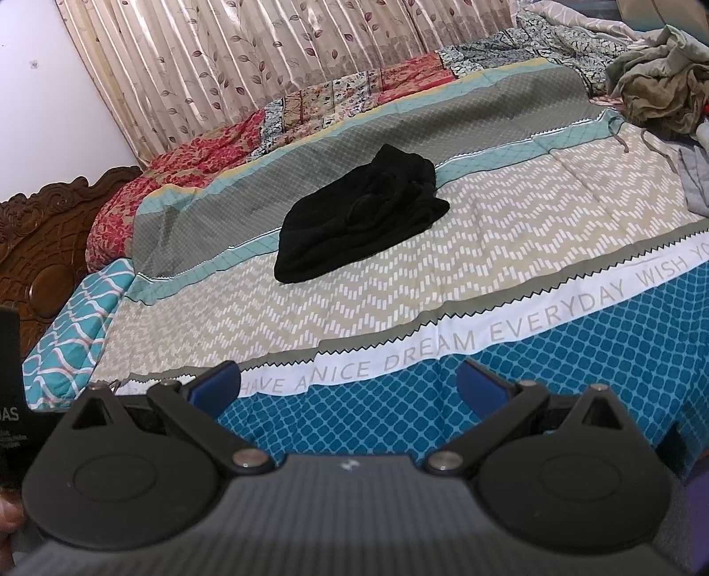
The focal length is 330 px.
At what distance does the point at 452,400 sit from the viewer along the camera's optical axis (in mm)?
236

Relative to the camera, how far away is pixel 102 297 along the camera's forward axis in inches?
29.21

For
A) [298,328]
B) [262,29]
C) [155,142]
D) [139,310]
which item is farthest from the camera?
[155,142]

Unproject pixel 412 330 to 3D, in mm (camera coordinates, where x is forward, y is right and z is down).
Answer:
(315, 64, 43)

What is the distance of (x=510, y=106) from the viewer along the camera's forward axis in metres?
0.568

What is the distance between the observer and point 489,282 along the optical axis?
0.307 m

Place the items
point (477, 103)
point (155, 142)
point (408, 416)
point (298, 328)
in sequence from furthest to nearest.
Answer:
point (155, 142) > point (477, 103) > point (298, 328) > point (408, 416)

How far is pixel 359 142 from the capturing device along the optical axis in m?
0.681

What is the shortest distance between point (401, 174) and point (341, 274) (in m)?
0.171

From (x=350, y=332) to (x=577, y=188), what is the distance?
0.345m

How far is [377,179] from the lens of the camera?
49.2cm

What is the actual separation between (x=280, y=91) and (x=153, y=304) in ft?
3.336

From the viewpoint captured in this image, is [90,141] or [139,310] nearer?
[139,310]

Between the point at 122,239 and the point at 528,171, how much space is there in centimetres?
107.3

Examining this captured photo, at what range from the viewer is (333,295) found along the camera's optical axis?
42.5 cm

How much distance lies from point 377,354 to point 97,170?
5.126 feet

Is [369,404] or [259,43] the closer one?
[369,404]

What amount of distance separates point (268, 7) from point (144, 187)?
35.03 inches

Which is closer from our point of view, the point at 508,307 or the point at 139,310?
the point at 508,307

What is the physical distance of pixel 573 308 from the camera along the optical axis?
23.5 cm

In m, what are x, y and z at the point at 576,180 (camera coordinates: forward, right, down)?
(0.353, 0.311, -0.142)

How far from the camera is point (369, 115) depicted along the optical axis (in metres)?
0.700

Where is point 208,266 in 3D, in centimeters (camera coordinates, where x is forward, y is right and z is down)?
(71.4, -31.5, -4.2)
